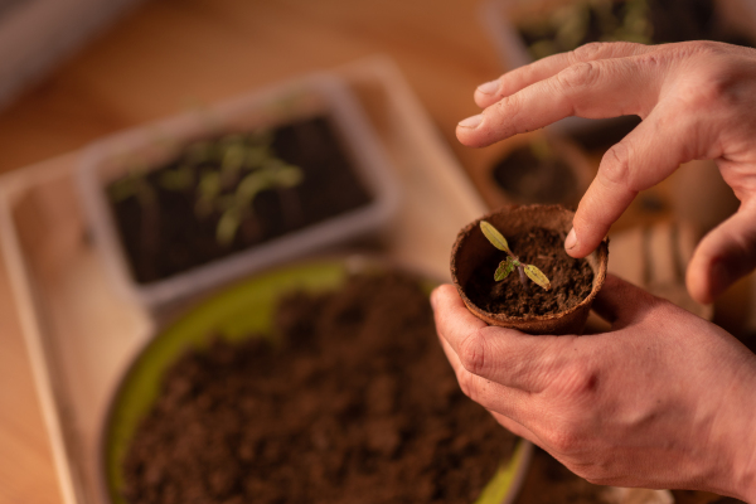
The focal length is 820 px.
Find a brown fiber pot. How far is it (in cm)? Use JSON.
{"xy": [513, 226], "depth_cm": 30.6}
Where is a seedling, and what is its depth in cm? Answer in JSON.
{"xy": [512, 260], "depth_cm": 29.2}
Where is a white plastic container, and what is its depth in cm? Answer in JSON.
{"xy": [224, 122], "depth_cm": 52.0}
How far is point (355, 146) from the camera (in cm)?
51.4
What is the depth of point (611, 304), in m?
0.29
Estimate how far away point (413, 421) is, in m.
0.39
